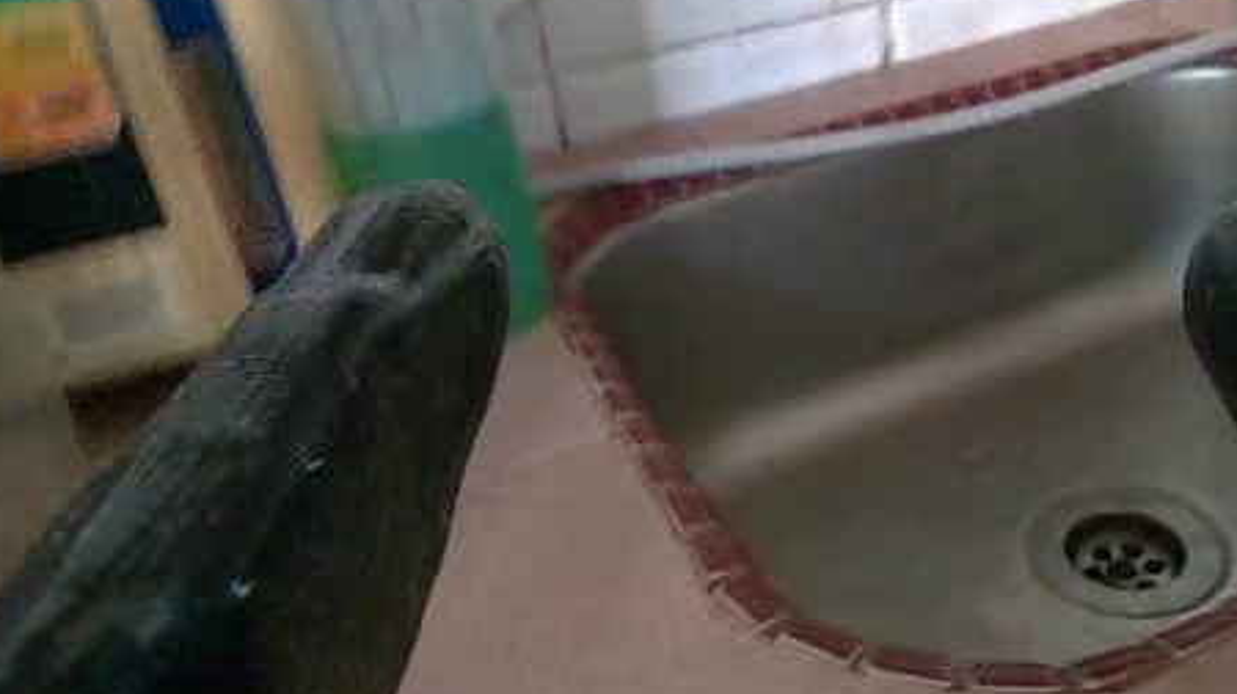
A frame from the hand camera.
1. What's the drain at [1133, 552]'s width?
3.3 in.
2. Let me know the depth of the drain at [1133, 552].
19.1 in.
